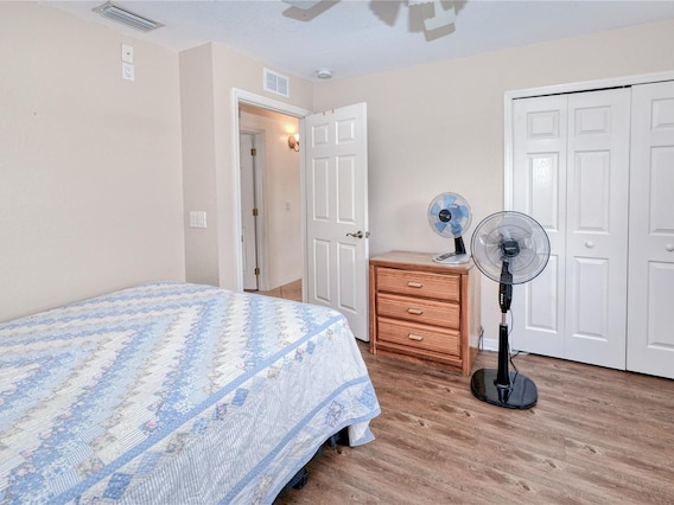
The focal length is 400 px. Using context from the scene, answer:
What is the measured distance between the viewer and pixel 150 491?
1.01 m

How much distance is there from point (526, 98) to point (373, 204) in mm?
1453

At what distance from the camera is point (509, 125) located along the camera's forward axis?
9.62 feet

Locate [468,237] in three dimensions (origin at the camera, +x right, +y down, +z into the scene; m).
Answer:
(1.05, -0.12, 3.18)

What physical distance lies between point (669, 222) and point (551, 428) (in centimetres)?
157

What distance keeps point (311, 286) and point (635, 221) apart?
257cm

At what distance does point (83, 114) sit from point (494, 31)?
2.62 m

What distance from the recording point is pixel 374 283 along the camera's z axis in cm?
312

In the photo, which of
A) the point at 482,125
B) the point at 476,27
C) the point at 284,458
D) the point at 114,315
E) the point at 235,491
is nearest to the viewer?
the point at 235,491

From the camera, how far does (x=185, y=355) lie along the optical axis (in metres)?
1.47

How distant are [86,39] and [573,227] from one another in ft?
11.1

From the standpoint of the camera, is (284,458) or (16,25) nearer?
(284,458)

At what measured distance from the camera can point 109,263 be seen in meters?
2.61

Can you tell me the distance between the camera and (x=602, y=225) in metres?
2.71

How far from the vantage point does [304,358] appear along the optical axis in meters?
1.61

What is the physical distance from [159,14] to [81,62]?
0.54m

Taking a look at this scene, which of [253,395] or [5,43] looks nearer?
[253,395]

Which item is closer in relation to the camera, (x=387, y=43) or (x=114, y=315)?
(x=114, y=315)

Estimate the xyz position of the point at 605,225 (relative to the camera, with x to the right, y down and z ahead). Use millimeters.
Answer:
(1857, -185, 2700)

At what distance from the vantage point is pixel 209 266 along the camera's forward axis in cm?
298

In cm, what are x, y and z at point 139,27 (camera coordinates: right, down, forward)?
(-123, -141, 255)

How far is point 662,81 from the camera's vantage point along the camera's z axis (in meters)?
2.47

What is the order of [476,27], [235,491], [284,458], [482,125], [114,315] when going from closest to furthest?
[235,491]
[284,458]
[114,315]
[476,27]
[482,125]
